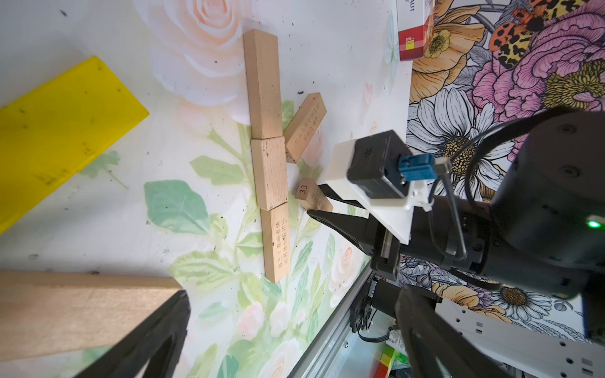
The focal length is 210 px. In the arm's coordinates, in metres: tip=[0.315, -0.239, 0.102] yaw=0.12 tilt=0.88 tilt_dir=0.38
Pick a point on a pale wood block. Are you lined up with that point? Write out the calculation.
Pale wood block: pixel (61, 311)
Where the gripper would land, going straight down: (195, 232)
Error right in the image: about -0.069 m
Error up in the image: about -0.004 m
Image right, in the arm's axes = (cos(yaw), sin(yaw)) = (cos(0.12), sin(0.12)) = (0.993, 0.120)
Image up, in the arm's axes = (-sin(yaw), cos(yaw)) = (-0.120, 0.993)
Move = error right * image right + error up * image up = -0.069 * (0.993, 0.120) + (-0.004) * (-0.120, 0.993) = (-0.068, -0.012) m
New position = tip + move = (0.315, -0.239) + (-0.068, -0.012) = (0.247, -0.251) m
Length of the move = sqrt((-0.068)^2 + (-0.012)^2) = 0.069 m
Lined up (within 0.02 m)? 0.069 >= 0.02, so no
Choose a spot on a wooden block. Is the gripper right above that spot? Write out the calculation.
Wooden block: pixel (303, 125)
Where the gripper would land, going straight down: (195, 232)
Error right in the image: about 0.113 m
Error up in the image: about 0.071 m
Image right, in the arm's axes = (cos(yaw), sin(yaw)) = (cos(0.12), sin(0.12)) = (0.993, 0.120)
Image up, in the arm's axes = (-sin(yaw), cos(yaw)) = (-0.120, 0.993)
Move = error right * image right + error up * image up = 0.113 * (0.993, 0.120) + 0.071 * (-0.120, 0.993) = (0.104, 0.084) m
New position = tip + move = (0.315, -0.239) + (0.104, 0.084) = (0.419, -0.155) m
Length of the move = sqrt(0.104^2 + 0.084^2) = 0.134 m
Lined up (within 0.02 m)? 0.134 >= 0.02, so no
